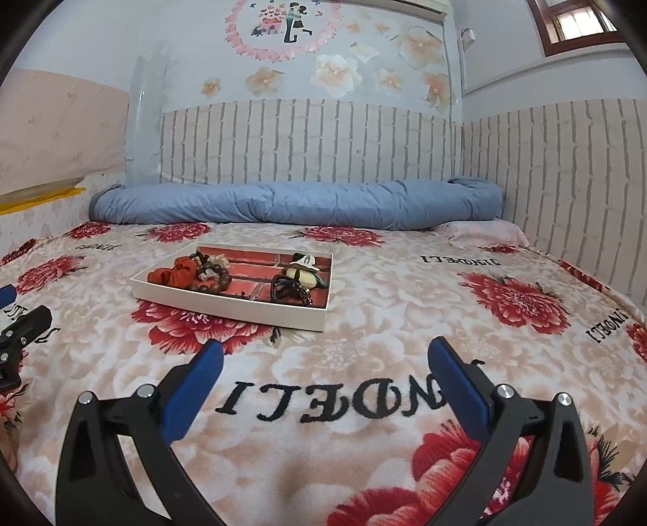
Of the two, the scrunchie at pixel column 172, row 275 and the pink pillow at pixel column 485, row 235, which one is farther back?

The pink pillow

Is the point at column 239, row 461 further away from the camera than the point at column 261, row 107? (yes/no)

No

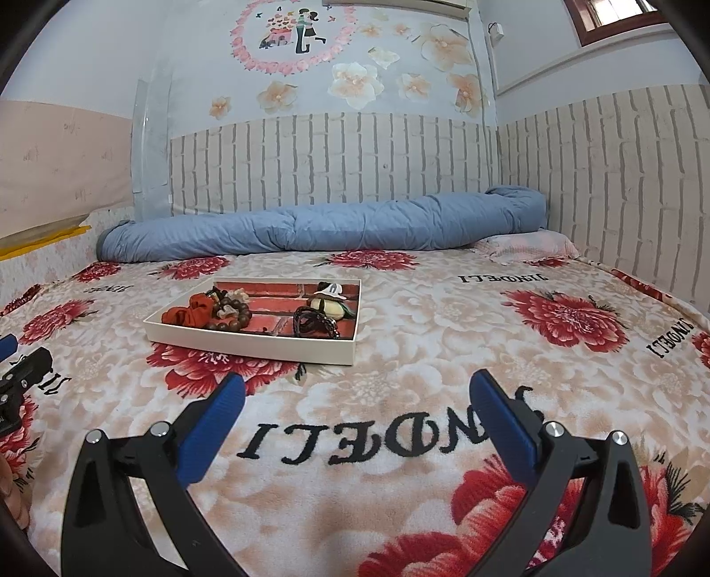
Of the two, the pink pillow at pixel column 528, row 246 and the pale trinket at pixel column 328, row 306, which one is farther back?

The pink pillow

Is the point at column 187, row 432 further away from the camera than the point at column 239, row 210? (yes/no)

No

